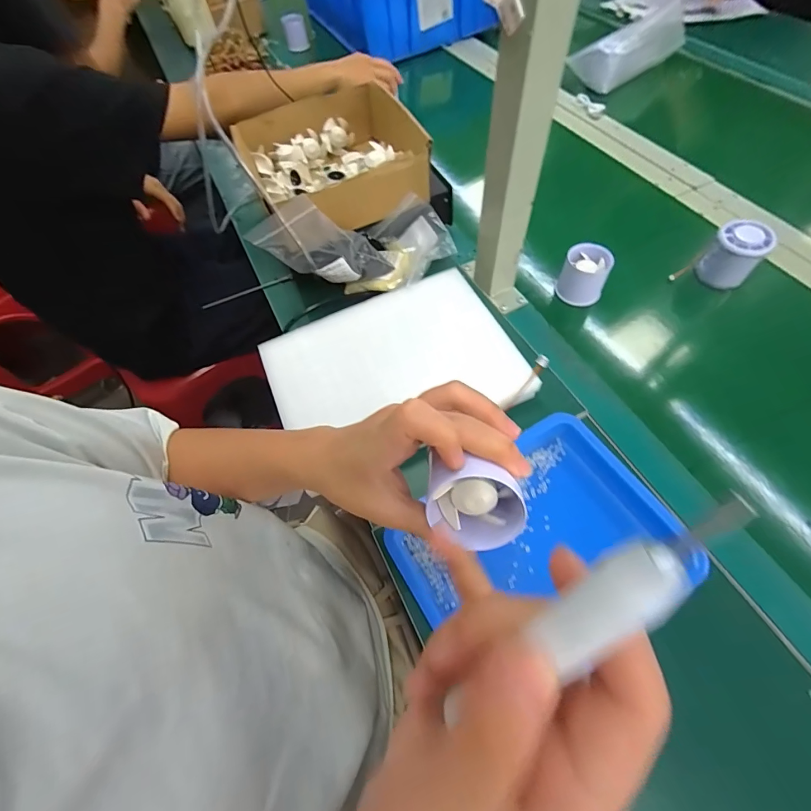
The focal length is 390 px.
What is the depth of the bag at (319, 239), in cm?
44.9
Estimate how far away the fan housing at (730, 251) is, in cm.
47.2
